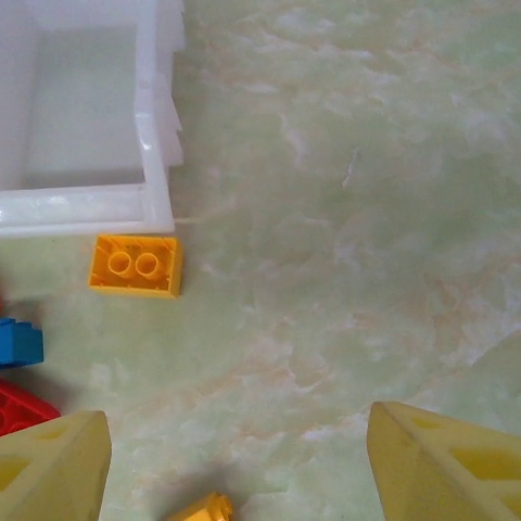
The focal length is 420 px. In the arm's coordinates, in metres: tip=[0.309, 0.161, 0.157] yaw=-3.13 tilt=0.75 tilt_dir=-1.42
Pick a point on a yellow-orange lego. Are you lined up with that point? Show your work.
Yellow-orange lego: pixel (131, 265)
Where the gripper would land if lowered straight down: (270, 408)
Error right in the picture ≈ -0.073 m
Error up in the picture ≈ 0.078 m
Picture right, in the arm's axes = (cos(yaw), sin(yaw)) = (cos(-3.13), sin(-3.13)) = (-1.000, -0.012)
Picture up, in the arm's axes = (-sin(yaw), cos(yaw)) = (0.012, -1.000)
Move = error right × picture right + error up × picture up = -0.073 × (-1.000, -0.012) + 0.078 × (0.012, -1.000) = (0.074, -0.077) m
Target = tip + move = (0.309, 0.161) + (0.074, -0.077) = (0.383, 0.084) m
Distance to move = √(0.074² + (-0.077)²) = 0.107 m
Lined up (within 0.02 m)? 0.107 ≥ 0.02, so no
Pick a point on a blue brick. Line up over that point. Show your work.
Blue brick: pixel (8, 344)
Where the gripper would land if lowered straight down: (270, 408)
Error right in the picture ≈ -0.136 m
Error up in the picture ≈ 0.034 m
Picture right, in the arm's axes = (cos(yaw), sin(yaw)) = (cos(-3.13), sin(-3.13)) = (-1.000, -0.012)
Picture up, in the arm's axes = (-sin(yaw), cos(yaw)) = (0.012, -1.000)
Move = error right × picture right + error up × picture up = -0.136 × (-1.000, -0.012) + 0.034 × (0.012, -1.000) = (0.136, -0.032) m
Target = tip + move = (0.309, 0.161) + (0.136, -0.032) = (0.445, 0.129) m
Distance to move = √(0.136² + (-0.032)²) = 0.140 m
Already lined up (within 0.02 m)? 0.140 ≥ 0.02, so no
